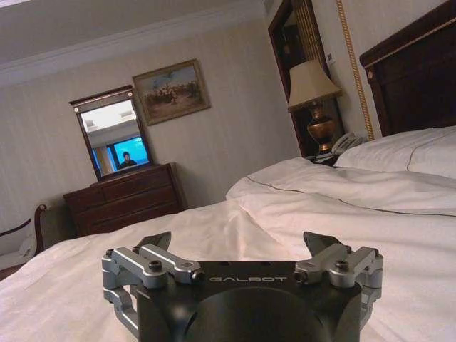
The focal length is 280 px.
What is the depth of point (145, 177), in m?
2.92
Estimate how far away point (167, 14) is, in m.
3.15
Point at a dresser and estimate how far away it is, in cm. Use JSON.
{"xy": [143, 195], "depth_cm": 292.6}
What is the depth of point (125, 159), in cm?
336.0
